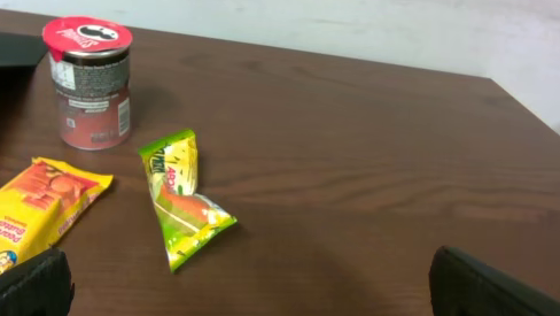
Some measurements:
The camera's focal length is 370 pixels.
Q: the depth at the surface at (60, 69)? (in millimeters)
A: around 278 millimeters
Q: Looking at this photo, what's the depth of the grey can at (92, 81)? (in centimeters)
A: around 28.7 centimeters
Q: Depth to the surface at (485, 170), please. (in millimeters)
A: around 464 millimeters
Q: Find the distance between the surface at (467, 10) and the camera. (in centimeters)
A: around 63.8 centimeters
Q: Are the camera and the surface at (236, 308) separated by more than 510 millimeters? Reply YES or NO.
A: NO
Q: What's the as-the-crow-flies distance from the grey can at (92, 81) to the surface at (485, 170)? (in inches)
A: around 17.3 inches
